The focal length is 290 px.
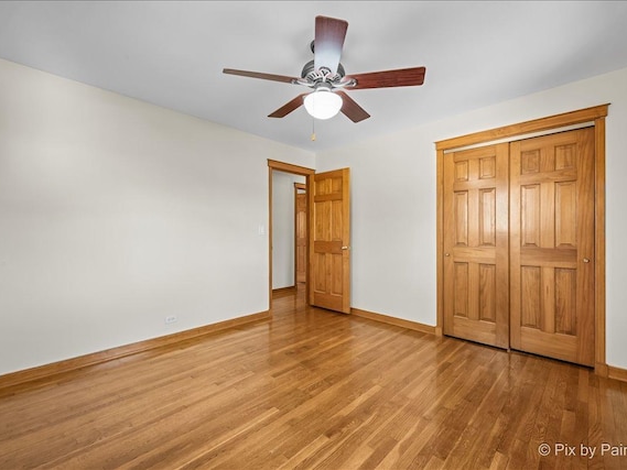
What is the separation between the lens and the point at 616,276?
2425 millimetres

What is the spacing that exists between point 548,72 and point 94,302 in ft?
14.9

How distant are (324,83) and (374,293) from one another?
2959 mm

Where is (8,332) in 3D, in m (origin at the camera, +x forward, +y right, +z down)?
(2.30, -2.44, 0.78)

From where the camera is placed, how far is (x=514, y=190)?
116 inches

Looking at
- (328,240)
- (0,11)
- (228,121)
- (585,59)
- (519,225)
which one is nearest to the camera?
(0,11)

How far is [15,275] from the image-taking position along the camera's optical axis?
91.9 inches

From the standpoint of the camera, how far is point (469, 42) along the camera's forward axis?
2.03 m

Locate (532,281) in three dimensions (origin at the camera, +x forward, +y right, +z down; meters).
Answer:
(2.86, 2.18, 0.46)

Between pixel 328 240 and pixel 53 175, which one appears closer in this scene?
pixel 53 175

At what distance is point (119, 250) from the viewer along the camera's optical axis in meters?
2.88

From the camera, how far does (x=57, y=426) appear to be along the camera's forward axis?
1.82 meters

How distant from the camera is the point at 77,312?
2624 mm

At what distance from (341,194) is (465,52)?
8.05 feet

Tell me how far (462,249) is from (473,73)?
5.90 ft

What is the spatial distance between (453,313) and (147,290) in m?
3.44

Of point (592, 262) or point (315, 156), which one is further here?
point (315, 156)

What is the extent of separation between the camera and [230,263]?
382 cm

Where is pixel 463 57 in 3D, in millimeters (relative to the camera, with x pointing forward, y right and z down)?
(2217, 1156, -1372)

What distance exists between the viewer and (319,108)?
197 cm

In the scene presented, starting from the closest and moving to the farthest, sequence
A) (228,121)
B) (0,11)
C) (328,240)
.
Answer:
(0,11)
(228,121)
(328,240)

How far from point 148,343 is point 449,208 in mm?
3660

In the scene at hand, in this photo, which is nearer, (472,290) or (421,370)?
(421,370)
